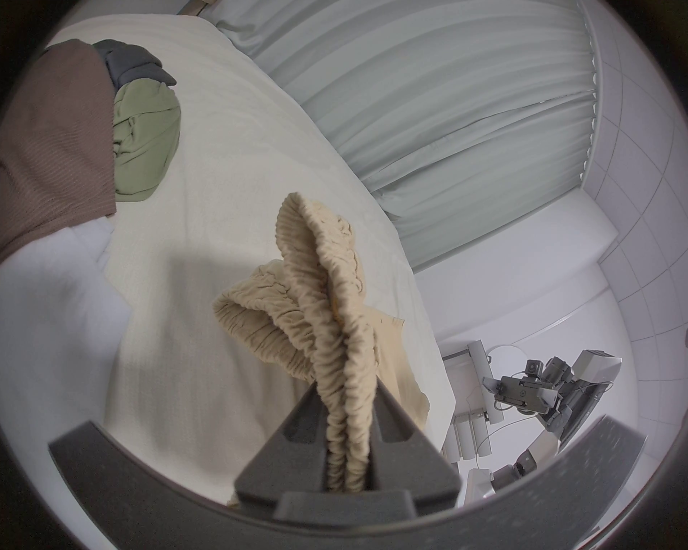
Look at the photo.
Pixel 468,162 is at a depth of 108 centimeters.
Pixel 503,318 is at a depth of 172 centimeters.
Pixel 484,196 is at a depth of 135 centimeters.
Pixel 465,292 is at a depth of 191 centimeters.
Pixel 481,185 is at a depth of 125 centimeters.
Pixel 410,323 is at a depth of 61 centimeters.
